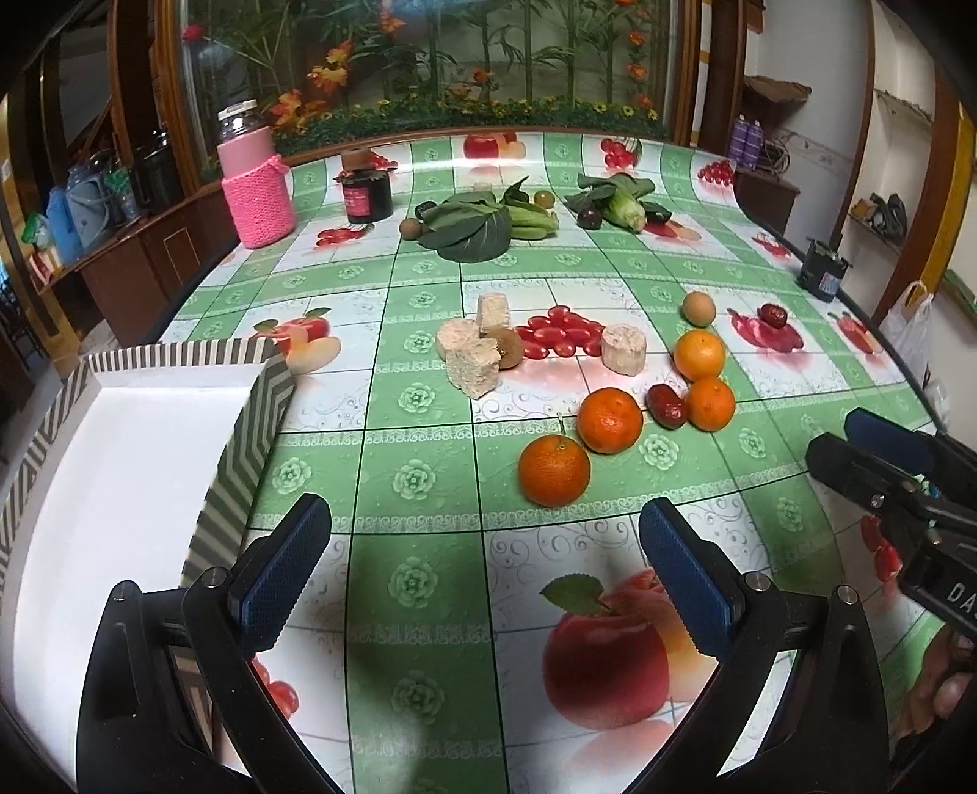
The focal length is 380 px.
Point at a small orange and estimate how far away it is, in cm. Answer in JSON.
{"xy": [609, 417], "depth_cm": 16.8}
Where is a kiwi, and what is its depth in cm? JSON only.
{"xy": [510, 346], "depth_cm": 21.3}
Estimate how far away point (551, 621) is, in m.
0.127
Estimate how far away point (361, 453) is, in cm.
18.5
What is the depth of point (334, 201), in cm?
46.2
